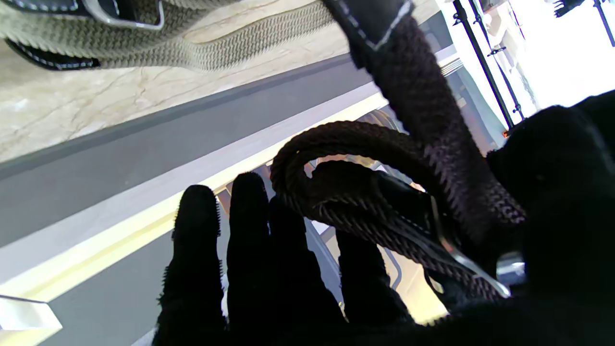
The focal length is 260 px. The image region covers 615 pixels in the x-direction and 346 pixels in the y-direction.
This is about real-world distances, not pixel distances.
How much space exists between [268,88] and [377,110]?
0.936ft

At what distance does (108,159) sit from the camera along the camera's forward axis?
1.063ft

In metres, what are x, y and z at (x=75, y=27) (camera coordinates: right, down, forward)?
(-0.114, -0.072, 0.127)

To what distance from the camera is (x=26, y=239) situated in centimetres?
26.6

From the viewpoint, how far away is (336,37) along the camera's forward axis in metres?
0.48

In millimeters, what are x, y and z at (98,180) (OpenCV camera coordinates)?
(-251, 10, 312)

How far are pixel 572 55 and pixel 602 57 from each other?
0.887 ft

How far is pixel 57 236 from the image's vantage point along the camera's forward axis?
0.28m

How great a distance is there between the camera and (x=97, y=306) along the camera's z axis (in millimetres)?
276

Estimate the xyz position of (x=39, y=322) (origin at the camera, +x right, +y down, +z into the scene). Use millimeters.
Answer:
(-263, 147, 251)

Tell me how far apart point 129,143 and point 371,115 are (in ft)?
1.57

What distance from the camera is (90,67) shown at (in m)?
0.16

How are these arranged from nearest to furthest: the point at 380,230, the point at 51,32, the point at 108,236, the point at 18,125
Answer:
the point at 380,230 → the point at 51,32 → the point at 18,125 → the point at 108,236

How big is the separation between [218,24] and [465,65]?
3.224ft

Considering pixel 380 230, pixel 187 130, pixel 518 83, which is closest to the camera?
pixel 380 230

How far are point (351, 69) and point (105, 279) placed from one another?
1.963 feet

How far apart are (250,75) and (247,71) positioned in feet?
0.06

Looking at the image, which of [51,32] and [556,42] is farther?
[556,42]

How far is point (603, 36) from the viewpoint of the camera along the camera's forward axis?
7.423ft

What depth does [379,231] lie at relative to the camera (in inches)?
3.74

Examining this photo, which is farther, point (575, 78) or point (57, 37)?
point (575, 78)

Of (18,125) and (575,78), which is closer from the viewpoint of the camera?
(18,125)

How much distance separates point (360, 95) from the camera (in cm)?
60.9
